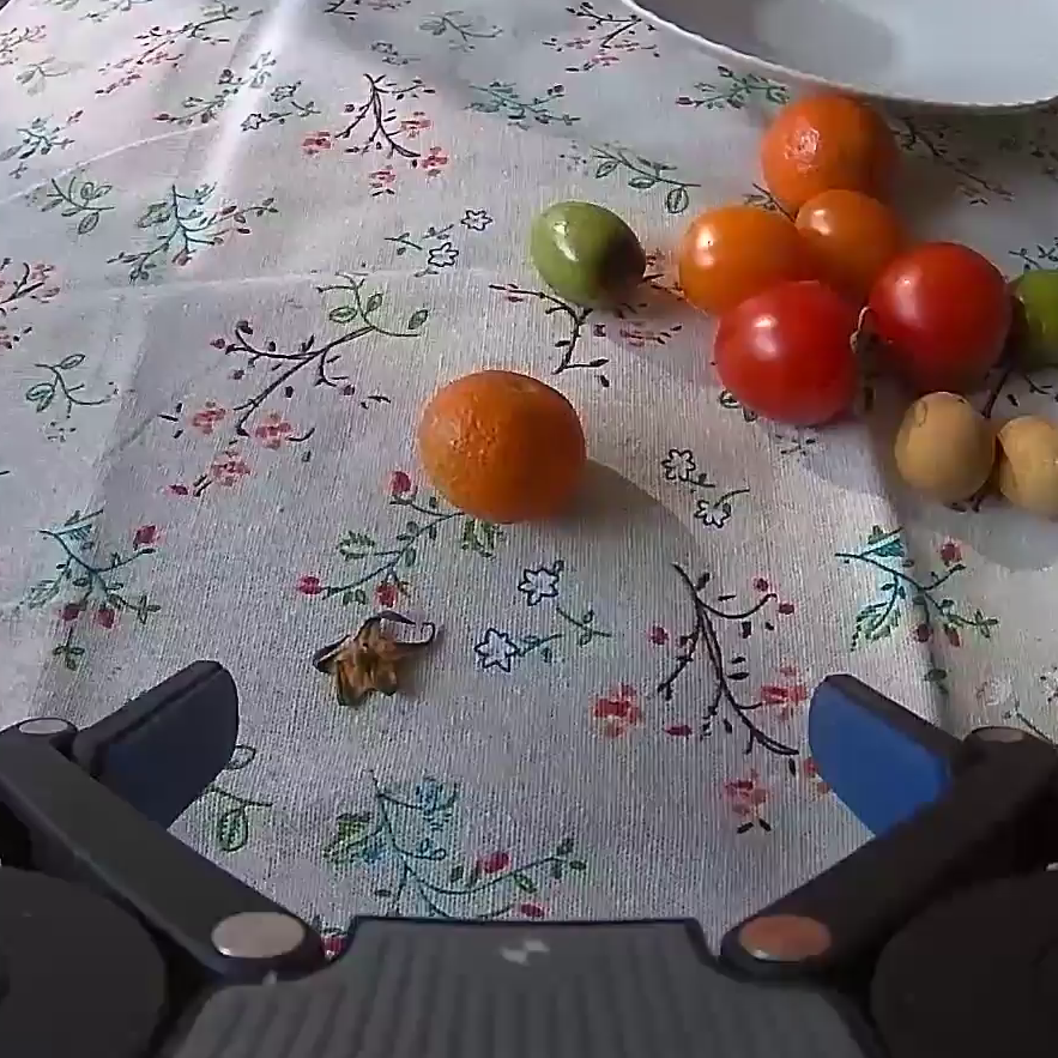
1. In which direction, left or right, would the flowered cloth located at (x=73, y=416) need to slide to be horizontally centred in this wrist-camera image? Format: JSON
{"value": "right"}
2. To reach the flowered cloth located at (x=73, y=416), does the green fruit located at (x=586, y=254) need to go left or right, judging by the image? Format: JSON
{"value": "left"}
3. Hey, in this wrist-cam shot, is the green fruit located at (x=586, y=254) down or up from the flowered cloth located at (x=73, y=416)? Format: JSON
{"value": "up"}
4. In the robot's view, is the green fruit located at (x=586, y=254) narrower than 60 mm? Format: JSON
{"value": true}
